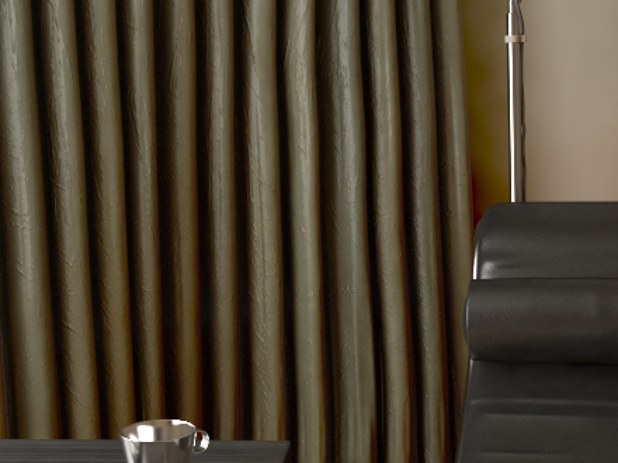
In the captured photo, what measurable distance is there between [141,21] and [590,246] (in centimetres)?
101

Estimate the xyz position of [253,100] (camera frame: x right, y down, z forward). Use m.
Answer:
(-0.12, -0.28, 2.68)

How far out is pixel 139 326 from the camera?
257cm

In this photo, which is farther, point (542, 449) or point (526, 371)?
point (526, 371)

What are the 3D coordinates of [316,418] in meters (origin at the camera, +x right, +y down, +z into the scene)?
(0.02, 0.42, 2.78)

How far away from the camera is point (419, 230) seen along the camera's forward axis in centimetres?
284

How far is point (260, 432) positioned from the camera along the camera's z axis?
110 inches

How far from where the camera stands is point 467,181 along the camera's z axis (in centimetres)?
288

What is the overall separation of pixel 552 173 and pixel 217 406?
1.01 m

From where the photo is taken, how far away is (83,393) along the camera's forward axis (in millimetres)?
2455

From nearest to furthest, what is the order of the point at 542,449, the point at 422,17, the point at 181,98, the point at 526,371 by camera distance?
the point at 542,449 < the point at 526,371 < the point at 181,98 < the point at 422,17

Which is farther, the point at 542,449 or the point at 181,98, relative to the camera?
the point at 181,98

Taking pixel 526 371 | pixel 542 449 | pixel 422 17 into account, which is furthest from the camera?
pixel 422 17

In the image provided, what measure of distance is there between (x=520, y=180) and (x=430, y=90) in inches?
19.7

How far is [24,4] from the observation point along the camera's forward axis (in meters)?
2.31

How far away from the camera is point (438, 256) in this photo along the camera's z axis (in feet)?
9.37

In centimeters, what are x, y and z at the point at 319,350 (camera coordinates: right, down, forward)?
(2, 26, 276)

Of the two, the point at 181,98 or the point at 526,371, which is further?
the point at 181,98

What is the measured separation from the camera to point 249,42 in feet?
8.72

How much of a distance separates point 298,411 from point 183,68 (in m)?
0.82

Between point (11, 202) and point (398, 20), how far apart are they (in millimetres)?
999

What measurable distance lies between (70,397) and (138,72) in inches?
26.2

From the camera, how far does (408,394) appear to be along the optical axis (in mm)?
2840
